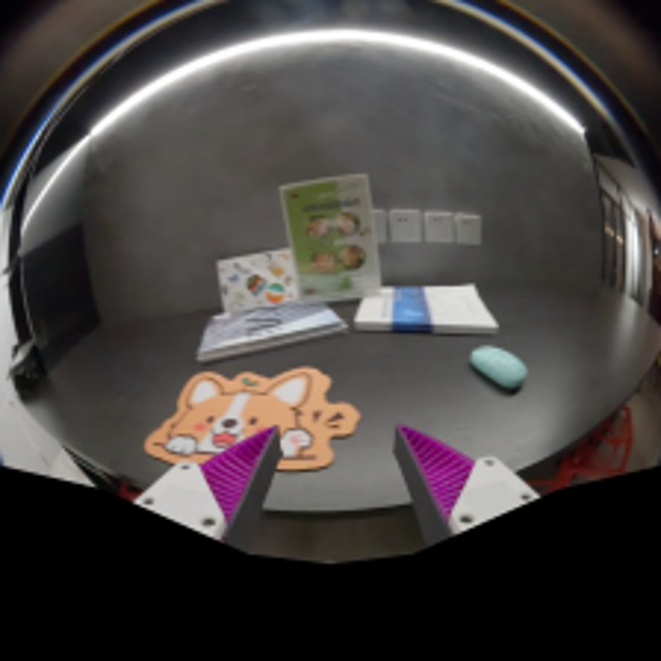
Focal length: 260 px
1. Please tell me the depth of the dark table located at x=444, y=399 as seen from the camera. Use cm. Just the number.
31.1
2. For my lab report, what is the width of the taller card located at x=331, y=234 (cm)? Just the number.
20.9
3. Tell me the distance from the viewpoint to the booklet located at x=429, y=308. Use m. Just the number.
0.538
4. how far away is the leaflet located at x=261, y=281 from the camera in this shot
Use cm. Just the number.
67.8
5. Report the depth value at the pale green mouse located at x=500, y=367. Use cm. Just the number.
31.4
